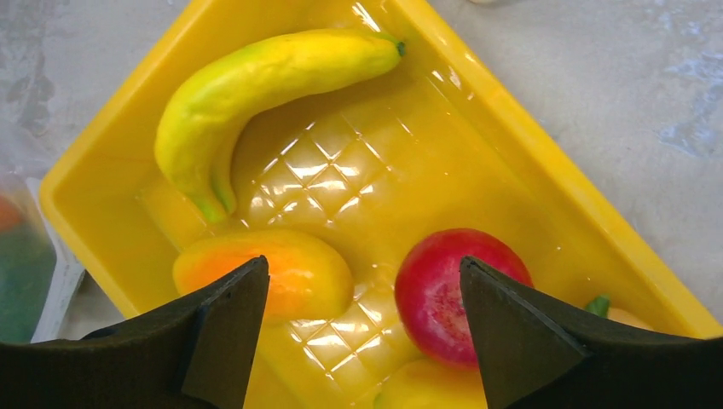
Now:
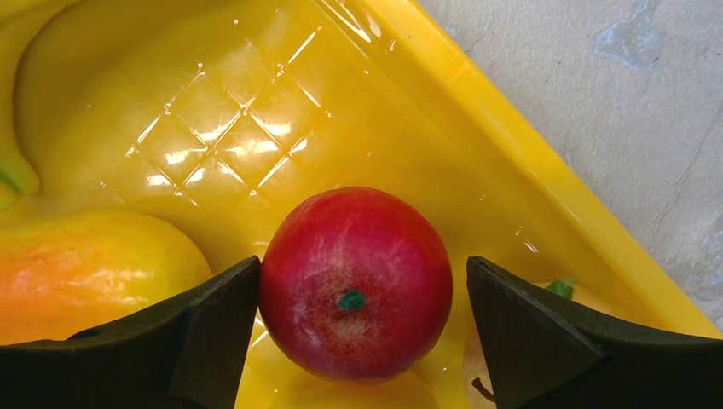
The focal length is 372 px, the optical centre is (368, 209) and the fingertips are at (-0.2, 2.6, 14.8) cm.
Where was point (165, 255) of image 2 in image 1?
[330, 263]
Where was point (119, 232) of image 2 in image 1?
[301, 245]
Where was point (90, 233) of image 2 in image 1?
[284, 243]
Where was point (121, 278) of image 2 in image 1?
[305, 275]
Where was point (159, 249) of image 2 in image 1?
[326, 259]
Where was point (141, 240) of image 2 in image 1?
[315, 252]
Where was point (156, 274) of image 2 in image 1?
[325, 275]
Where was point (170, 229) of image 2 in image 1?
[328, 246]
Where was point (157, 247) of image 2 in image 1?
[325, 257]
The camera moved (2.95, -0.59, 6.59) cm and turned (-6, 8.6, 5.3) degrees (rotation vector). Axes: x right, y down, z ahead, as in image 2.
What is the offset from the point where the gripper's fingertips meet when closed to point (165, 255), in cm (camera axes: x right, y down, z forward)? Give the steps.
Same point in image 1: (330, 263)
Lens distortion: small
Without the rotation = (330, 263) rotated by (6, -8.6, -5.3) degrees = (276, 230)
Disparity in x = 276 - 165 = 111 px
Pixels from centre = 276 - 368 = -92 px
Depth = (focal length · move right - pixels from centre · move ahead) / disparity = (372 · 2.95 - (-92) · 6.59) / 111 = (1097.4 - (-606.28)) / 111 = 1703.68 / 111 = 15.3 cm
Right of the camera = (x - centre x) · depth / focal length = (165 - 368) · 15.3 / 372 = -8.3 cm
Down from the camera = (y - centre y) · depth / focal length = (255 - 209) · 15.3 / 372 = 1.9 cm
From the fingertips = (right, down, depth) - fingertips = (-8.3, 1.9, 15.3) - (-0.2, 2.6, 14.8) = (-8.1, -0.7, 0.5) cm
Is that point where the fingertips would close? no
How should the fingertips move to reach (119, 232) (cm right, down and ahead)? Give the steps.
Same point in image 1: (301, 245)
Lens distortion: small
Without the rotation = (301, 245) rotated by (6, -8.6, -5.3) degrees = (244, 215)
Disparity in x = 244 - 119 = 125 px
Pixels from centre = 244 - 368 = -124 px
Depth = (focal length · move right - pixels from centre · move ahead) / disparity = (372 · 2.95 - (-124) · 6.59) / 125 = (1097.4 - (-817.16)) / 125 = 1914.56 / 125 = 15.3 cm
Right of the camera = (x - centre x) · depth / focal length = (119 - 368) · 15.3 / 372 = -10.2 cm
Down from the camera = (y - centre y) · depth / focal length = (232 - 209) · 15.3 / 372 = 0.9 cm
From the fingertips = (right, down, depth) - fingertips = (-10.2, 0.9, 15.3) - (-0.2, 2.6, 14.8) = (-10.0, -1.7, 0.5) cm
Is that point where the fingertips would close? no
